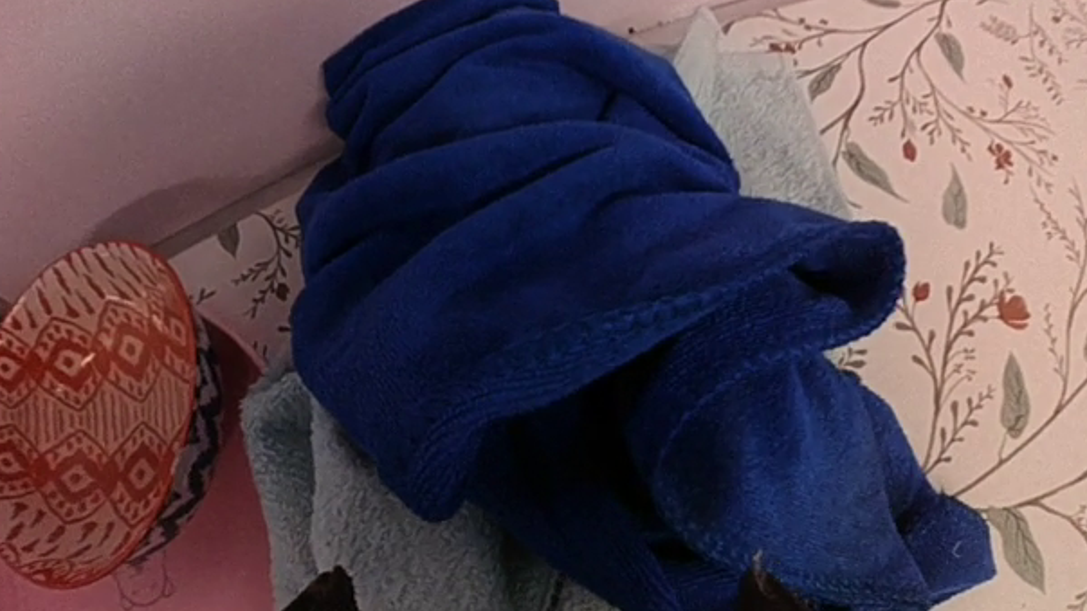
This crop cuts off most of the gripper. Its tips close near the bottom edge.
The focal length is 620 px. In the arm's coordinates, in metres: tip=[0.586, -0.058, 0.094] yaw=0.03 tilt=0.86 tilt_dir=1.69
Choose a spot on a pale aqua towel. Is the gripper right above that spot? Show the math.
Pale aqua towel: at (415, 592)
Going straight down, the gripper lands at: (567, 591)
Error right in the picture ≈ -0.032 m
Error up in the picture ≈ 0.000 m
Picture right, in the arm's axes = (cos(yaw), sin(yaw)) = (cos(0.03), sin(0.03)) = (1.000, 0.030)
Picture up, in the arm's axes = (-sin(yaw), cos(yaw)) = (-0.030, 1.000)
Move = error right · picture right + error up · picture up = -0.032 · (1.000, 0.030) + 0.000 · (-0.030, 1.000) = (-0.032, -0.001) m
Goal = tip + move = (0.586, -0.058) + (-0.032, -0.001) = (0.554, -0.059) m
Distance to move = √((-0.032)² + (-0.001)²) = 0.032 m
Lined up (within 0.02 m)? 0.032 ≥ 0.02, so no
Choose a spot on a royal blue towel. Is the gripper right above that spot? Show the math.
Royal blue towel: at (588, 305)
Going straight down, the gripper lands at: (567, 591)
Error right in the picture ≈ 0.009 m
Error up in the picture ≈ 0.055 m
Picture right, in the arm's axes = (cos(yaw), sin(yaw)) = (cos(0.03), sin(0.03)) = (1.000, 0.030)
Picture up, in the arm's axes = (-sin(yaw), cos(yaw)) = (-0.030, 1.000)
Move = error right · picture right + error up · picture up = 0.009 · (1.000, 0.030) + 0.055 · (-0.030, 1.000) = (0.007, 0.055) m
Goal = tip + move = (0.586, -0.058) + (0.007, 0.055) = (0.593, -0.003) m
Distance to move = √(0.007² + 0.055²) = 0.055 m
Lined up (within 0.02 m)? 0.055 ≥ 0.02, so no
